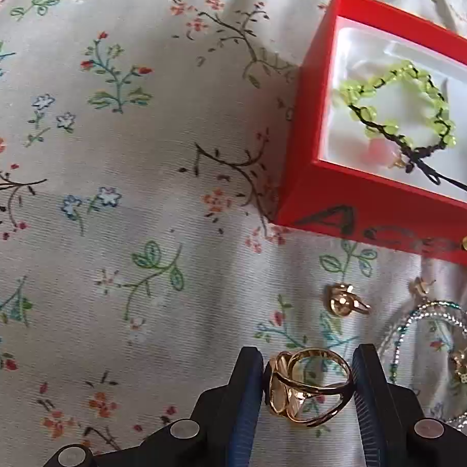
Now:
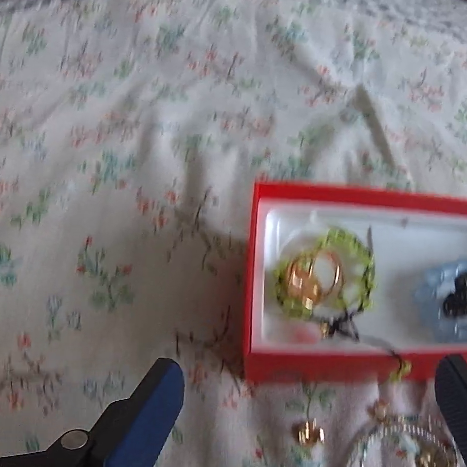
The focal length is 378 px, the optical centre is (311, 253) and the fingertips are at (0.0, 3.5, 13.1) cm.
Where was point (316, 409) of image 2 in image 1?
[354, 273]
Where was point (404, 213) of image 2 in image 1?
out of view
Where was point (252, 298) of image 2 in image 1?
[323, 105]
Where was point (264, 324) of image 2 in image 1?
[326, 142]
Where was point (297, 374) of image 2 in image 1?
[341, 224]
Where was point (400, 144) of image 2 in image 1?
[464, 24]
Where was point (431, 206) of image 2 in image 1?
out of view
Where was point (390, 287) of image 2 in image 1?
[465, 146]
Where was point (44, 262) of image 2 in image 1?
[41, 55]
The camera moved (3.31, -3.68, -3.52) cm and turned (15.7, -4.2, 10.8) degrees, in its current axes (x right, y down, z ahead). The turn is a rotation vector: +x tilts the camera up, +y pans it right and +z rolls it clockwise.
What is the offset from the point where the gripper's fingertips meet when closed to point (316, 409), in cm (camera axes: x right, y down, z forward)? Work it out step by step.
Match in image 1: (354, 273)
Lens distortion: large, but it mostly cancels out here
With the camera's turn undone = (354, 273) rotated by (-15.7, 4.2, -10.8) degrees = (399, 369)
Disparity in x = 399 - 316 = 83 px
Pixels from centre = 399 - 311 = 88 px
Depth = (focal length * move right - pixels from centre * move ahead) / disparity = (378 * 3.31 - 88 * (-3.52)) / 83 = (1251.18 - (-309.76)) / 83 = 1560.94 / 83 = 18.8 cm
Right of the camera ≈ 0.2 cm
Down from the camera ≈ 8.3 cm
From the fingertips = (right, down, depth) - fingertips = (0.2, 8.3, 18.8) - (0.0, 3.5, 13.1) = (0.2, 4.8, 5.7) cm
Between the fingers? no
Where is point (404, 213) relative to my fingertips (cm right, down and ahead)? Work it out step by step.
Match in image 1: out of view, so can't triangulate
Depth ≈ 21.3 cm
Right of the camera = (x - centre x) * depth / focal length = (404 - 311) * 21.3 / 378 = 5.2 cm
Down from the camera = (y - centre y) * depth / focal length = (213 - 253) * 21.3 / 378 = -2.3 cm
From the fingertips = (right, down, depth) - fingertips = (5.2, -2.3, 21.3) - (0.0, 3.5, 13.1) = (5.2, -5.8, 8.2) cm
Between the fingers? no
